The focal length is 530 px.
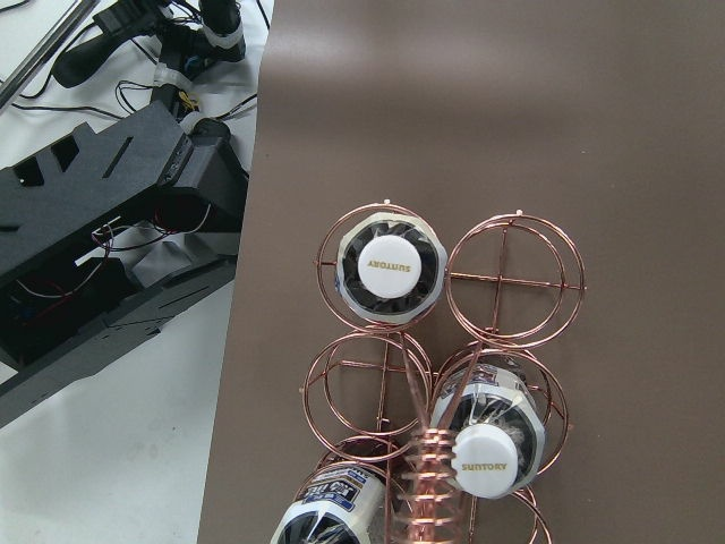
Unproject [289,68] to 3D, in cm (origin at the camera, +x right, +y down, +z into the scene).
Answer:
(-6.6, -18.6, 47.4)

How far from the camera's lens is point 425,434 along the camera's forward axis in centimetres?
24.9

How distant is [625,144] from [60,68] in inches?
23.25

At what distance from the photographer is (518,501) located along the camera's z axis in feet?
1.456

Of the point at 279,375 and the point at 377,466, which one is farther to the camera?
the point at 279,375

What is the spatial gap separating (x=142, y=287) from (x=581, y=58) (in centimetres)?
49.2

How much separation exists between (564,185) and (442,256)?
210 mm

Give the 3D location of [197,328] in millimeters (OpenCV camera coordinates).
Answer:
(-185, 59, 592)

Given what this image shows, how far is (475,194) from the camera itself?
0.451 metres

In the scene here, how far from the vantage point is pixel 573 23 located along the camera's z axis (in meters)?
0.439

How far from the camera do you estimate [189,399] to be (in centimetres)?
59.3

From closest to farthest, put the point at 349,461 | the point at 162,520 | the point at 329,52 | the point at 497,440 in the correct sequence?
the point at 497,440
the point at 349,461
the point at 329,52
the point at 162,520

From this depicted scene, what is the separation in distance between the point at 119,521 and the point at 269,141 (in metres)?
0.467

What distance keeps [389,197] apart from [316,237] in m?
0.073

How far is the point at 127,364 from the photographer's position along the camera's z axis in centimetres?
60.6

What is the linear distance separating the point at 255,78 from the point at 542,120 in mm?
320

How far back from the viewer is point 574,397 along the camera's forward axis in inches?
17.26

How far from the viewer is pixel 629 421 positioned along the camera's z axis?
1.417 ft

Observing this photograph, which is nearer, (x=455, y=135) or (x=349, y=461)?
(x=349, y=461)

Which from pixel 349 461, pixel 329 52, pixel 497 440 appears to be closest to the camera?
pixel 497 440

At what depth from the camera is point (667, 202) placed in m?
0.428

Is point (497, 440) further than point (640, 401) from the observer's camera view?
No

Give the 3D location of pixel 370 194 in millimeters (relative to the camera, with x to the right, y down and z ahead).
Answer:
(7, -71, 464)
